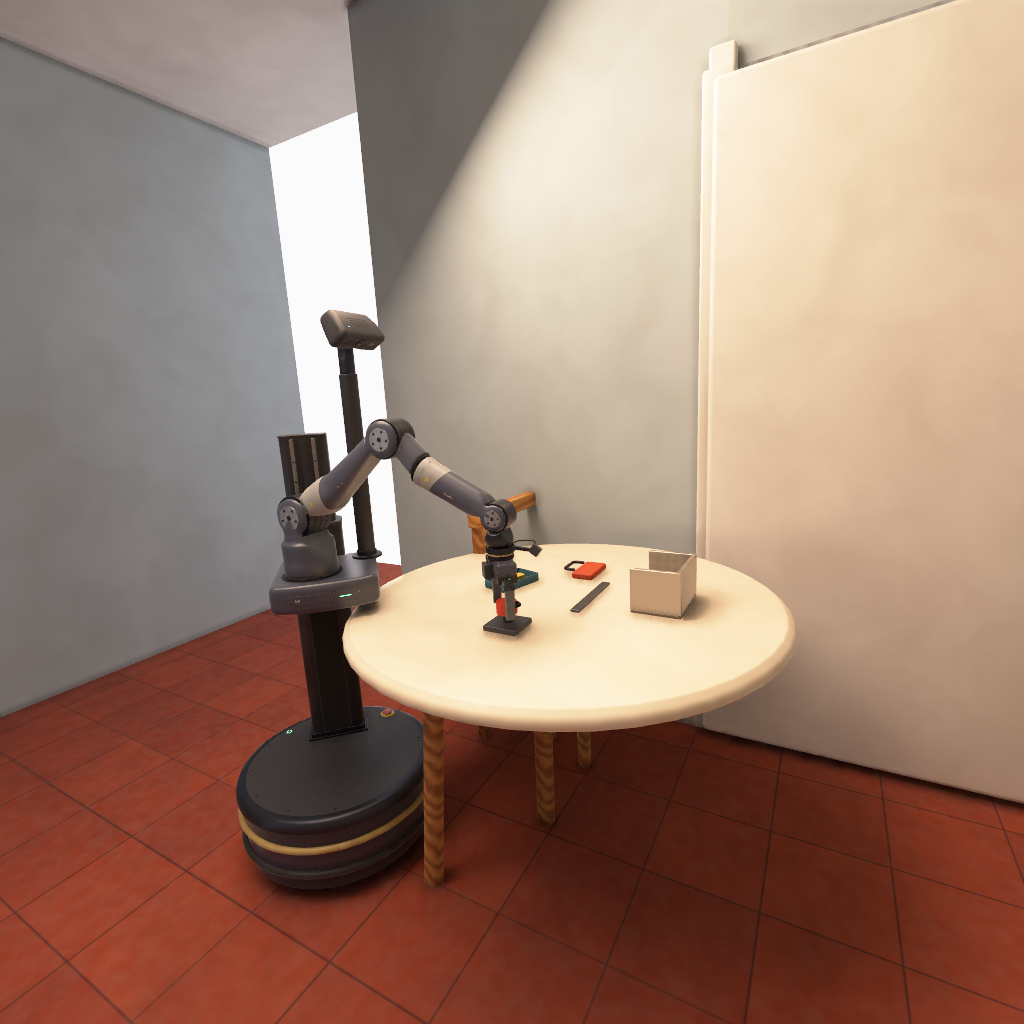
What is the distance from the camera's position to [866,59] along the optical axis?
59.91 inches

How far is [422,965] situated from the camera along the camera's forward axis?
1328 mm

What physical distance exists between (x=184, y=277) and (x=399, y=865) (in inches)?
127.75

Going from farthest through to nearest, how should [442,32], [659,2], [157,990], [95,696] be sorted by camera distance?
[95,696]
[442,32]
[659,2]
[157,990]

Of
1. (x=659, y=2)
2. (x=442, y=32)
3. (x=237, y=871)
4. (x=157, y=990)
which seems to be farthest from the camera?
(x=442, y=32)

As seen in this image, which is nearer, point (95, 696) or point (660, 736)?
point (660, 736)

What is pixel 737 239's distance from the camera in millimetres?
1759

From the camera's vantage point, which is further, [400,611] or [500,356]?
[500,356]

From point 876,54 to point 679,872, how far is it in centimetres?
231.3

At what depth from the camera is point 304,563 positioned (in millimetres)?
1482

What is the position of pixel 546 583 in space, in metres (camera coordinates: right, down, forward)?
(0.105, 0.219, 1.693)

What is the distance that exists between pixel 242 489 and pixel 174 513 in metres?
0.452

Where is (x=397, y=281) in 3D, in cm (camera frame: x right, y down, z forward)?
(-52.2, -105.1, 252.5)

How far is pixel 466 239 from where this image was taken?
231.3 cm

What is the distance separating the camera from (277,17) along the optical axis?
2.416 metres

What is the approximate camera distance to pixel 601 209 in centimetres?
202.2

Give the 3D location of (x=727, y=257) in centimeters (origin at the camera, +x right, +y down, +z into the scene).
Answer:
(69.4, -81.9, 178.3)

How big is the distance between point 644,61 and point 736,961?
8.617 ft

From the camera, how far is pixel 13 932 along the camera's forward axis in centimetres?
147.3

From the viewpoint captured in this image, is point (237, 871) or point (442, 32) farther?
point (442, 32)

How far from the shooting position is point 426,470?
4.300 feet

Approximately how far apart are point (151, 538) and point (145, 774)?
4.778 ft

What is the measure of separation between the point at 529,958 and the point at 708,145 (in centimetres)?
237.1
